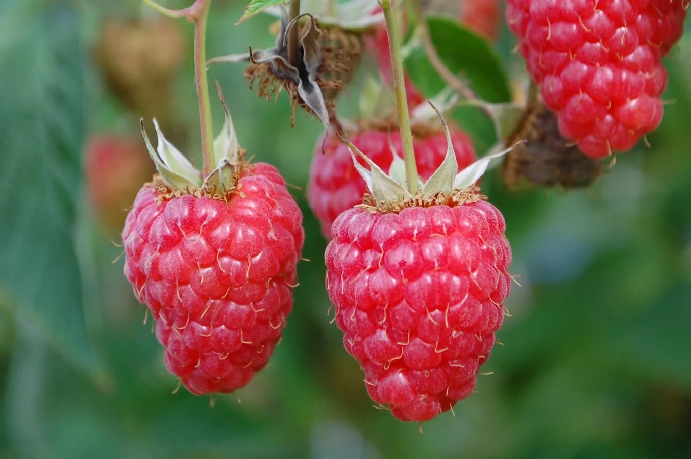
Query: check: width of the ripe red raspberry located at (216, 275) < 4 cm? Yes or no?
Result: Yes
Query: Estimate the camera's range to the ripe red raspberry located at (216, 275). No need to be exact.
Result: 13 cm
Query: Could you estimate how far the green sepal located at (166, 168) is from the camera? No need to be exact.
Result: 13 cm
